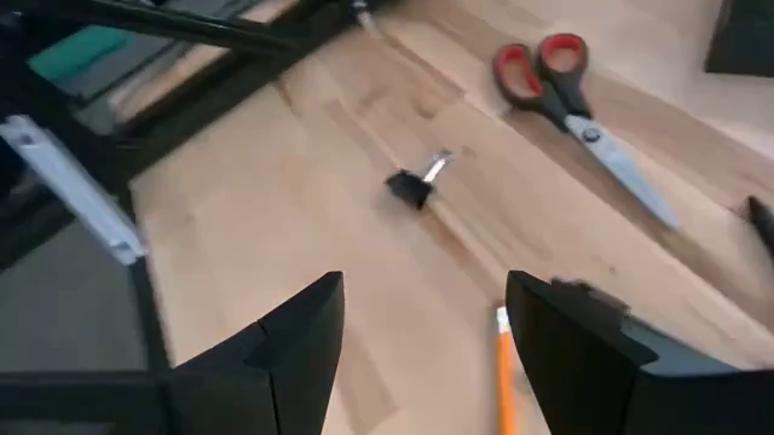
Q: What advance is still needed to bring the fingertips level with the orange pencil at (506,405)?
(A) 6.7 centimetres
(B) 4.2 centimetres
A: A
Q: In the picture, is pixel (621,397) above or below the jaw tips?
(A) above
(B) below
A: B
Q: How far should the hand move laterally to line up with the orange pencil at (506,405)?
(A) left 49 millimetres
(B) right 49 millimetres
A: B
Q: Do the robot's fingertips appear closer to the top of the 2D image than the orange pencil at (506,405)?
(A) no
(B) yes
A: B
